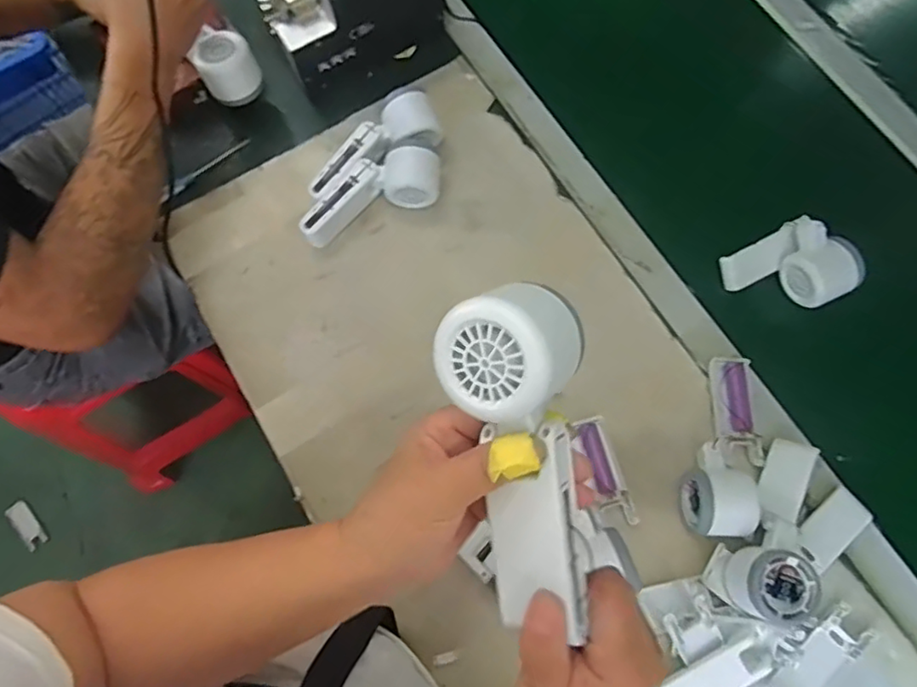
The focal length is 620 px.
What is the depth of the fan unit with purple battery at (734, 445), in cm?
57.8
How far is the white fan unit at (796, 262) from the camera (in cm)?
62.2
